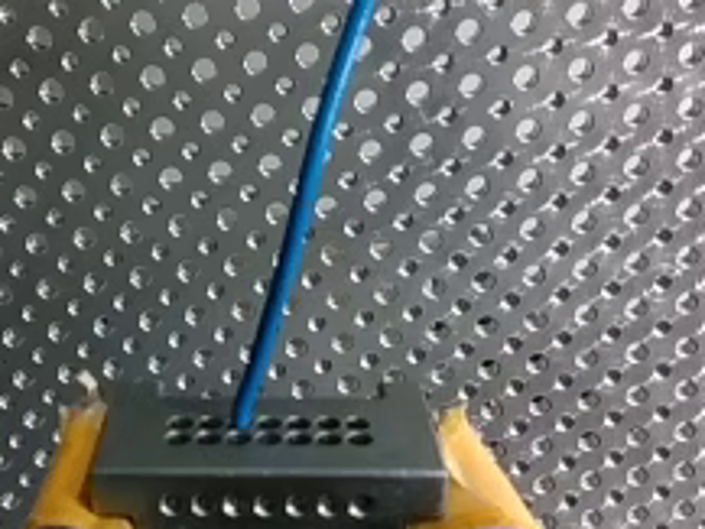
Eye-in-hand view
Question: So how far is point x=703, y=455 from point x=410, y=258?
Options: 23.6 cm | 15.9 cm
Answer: 15.9 cm

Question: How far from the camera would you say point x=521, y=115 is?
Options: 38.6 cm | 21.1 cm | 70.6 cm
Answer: 38.6 cm

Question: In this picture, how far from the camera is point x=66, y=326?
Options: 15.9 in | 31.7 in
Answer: 15.9 in

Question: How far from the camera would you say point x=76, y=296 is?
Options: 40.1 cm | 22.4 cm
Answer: 40.1 cm

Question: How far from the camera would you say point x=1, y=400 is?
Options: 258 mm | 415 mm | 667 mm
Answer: 415 mm

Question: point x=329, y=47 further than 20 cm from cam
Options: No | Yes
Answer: Yes

